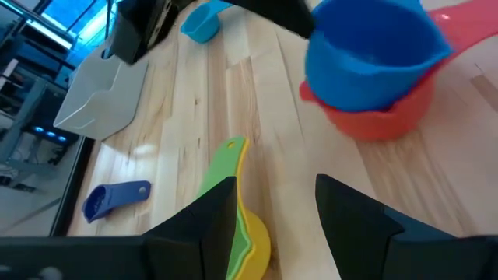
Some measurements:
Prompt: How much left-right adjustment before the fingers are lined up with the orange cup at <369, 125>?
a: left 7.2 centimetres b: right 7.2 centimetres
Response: b

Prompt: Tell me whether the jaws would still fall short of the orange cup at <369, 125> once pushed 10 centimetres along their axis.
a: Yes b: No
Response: b

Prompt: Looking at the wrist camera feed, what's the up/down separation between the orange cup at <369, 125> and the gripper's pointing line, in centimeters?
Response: up 0.7 centimetres

